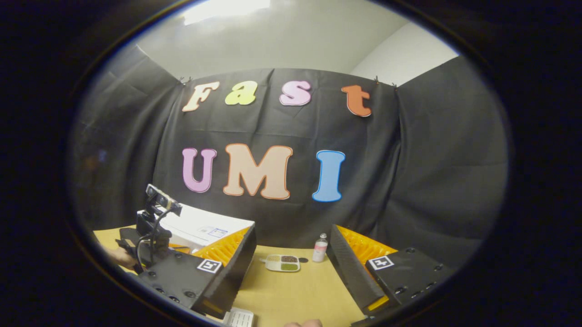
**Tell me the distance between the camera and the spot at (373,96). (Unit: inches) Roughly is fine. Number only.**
33

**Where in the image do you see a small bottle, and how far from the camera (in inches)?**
(320,248), 23 inches

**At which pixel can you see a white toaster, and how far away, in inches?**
No white toaster in view.

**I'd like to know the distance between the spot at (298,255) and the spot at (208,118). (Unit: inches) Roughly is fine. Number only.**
43

